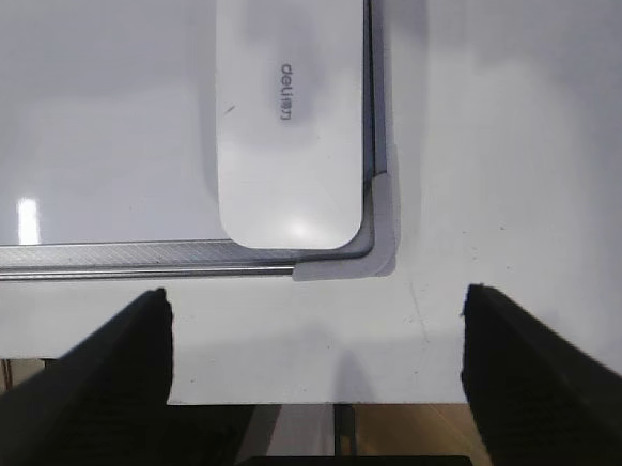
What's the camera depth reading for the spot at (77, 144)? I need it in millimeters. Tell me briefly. 260 millimeters from the camera.
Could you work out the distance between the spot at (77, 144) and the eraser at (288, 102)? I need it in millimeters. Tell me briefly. About 116 millimeters, straight-line.
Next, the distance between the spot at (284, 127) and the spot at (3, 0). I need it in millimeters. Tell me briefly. Estimated: 164 millimeters.
